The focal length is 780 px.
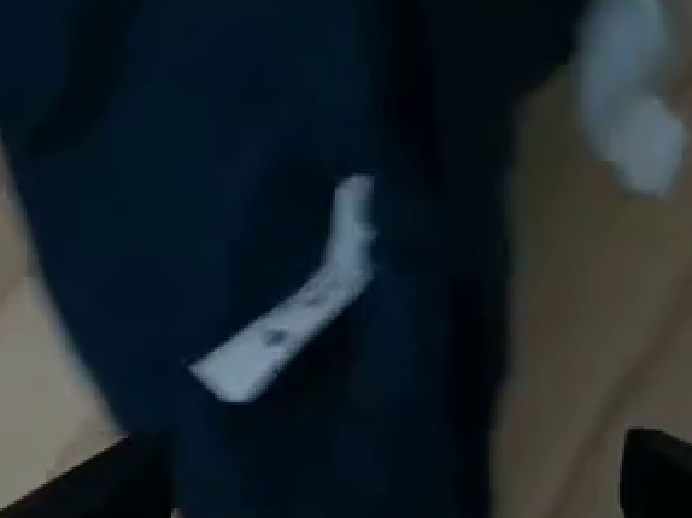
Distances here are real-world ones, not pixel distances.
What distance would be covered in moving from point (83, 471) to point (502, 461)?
0.293 ft

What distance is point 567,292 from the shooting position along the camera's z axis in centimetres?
16.6

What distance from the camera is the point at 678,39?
7.69 inches

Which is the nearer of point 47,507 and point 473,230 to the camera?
point 47,507

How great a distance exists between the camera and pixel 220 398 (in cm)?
16.0

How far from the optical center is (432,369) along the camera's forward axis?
5.79 inches

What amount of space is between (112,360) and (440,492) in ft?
0.270

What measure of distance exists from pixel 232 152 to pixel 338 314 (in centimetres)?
5.3

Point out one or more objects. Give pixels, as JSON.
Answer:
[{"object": "white drawstring", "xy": [285, 326]}]

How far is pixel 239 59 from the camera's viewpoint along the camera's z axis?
0.648 ft

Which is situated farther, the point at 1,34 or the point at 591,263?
the point at 1,34

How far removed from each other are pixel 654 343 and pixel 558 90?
0.070 meters

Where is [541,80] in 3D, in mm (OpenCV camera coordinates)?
(47, -43, 194)

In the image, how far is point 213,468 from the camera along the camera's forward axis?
0.512 ft

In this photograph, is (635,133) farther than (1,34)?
No

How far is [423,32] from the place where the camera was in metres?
0.169

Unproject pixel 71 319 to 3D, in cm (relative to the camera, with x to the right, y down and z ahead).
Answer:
(-6.6, 1.5, 18.7)

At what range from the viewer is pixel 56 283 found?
0.194 m
